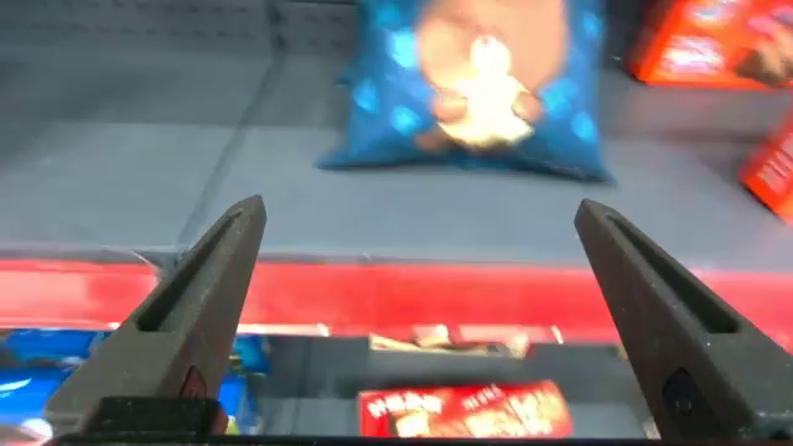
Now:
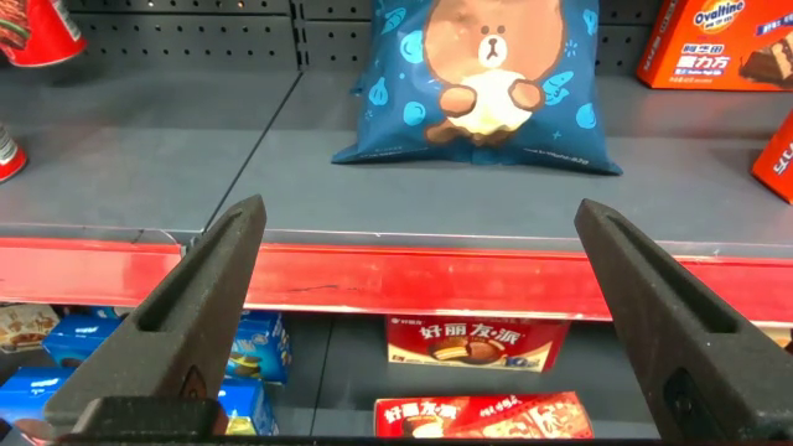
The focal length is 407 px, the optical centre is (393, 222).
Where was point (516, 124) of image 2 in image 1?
[510, 132]
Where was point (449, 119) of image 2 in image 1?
[440, 126]
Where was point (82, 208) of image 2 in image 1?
[38, 223]
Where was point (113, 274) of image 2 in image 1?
[77, 298]
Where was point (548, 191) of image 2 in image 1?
[541, 202]
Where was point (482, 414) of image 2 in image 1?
[465, 404]
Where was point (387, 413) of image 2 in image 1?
[370, 405]
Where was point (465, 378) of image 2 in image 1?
[447, 365]
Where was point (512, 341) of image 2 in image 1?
hidden
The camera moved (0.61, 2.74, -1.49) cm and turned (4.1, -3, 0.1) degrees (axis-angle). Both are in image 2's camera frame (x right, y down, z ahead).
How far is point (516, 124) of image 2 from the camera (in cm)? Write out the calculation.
In image 1: (510, 132)
Lens distortion: small
With the camera's turn undone = (510, 132) rotated by (-4.1, 3, -0.1) degrees = (532, 161)
Shift in y = 161 - 124 = 37 px
Pixels from centre = 161 - 222 = -61 px
Depth = (focal length × move down - pixels from centre × move ahead) / shift = (407 × 2.74 - (-61) × (-1.49)) / 37 = (1115.18 - 90.89) / 37 = 1024.29 / 37 = 27.7 cm
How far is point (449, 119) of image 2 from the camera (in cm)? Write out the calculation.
In image 1: (440, 126)
Lens distortion: small
With the camera's turn undone = (440, 126) rotated by (-4.1, 3, -0.1) degrees = (461, 156)
Shift in y = 156 - 119 = 37 px
Pixels from centre = 156 - 222 = -66 px
Depth = (focal length × move down - pixels from centre × move ahead) / shift = (407 × 2.74 - (-66) × (-1.49)) / 37 = (1115.18 - 98.34) / 37 = 1016.84 / 37 = 27.5 cm
